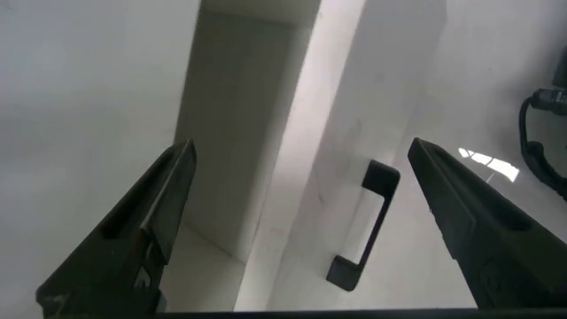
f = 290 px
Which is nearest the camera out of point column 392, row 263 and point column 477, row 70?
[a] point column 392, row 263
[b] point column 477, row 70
[b] point column 477, row 70

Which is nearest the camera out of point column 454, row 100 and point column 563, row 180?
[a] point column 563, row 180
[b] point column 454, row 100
[a] point column 563, row 180

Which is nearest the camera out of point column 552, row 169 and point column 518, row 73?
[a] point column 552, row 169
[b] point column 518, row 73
[a] point column 552, row 169

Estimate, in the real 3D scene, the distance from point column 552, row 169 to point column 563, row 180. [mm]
18 mm

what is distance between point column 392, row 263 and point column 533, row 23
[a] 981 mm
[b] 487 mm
[b] 487 mm

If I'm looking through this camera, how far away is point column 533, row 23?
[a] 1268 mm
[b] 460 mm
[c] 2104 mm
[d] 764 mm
[b] 460 mm

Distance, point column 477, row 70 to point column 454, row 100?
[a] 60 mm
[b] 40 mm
[a] 60 mm

